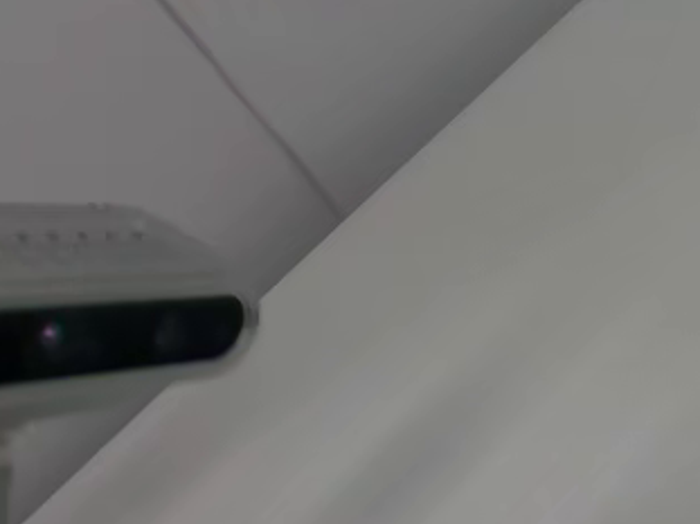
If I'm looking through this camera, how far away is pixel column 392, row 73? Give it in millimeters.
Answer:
821mm
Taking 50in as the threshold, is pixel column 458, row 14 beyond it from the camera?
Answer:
no
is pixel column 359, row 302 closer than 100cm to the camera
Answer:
yes
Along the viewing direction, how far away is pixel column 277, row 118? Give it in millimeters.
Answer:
813mm
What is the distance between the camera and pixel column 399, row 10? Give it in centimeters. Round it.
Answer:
81cm
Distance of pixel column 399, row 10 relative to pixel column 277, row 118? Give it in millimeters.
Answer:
96mm
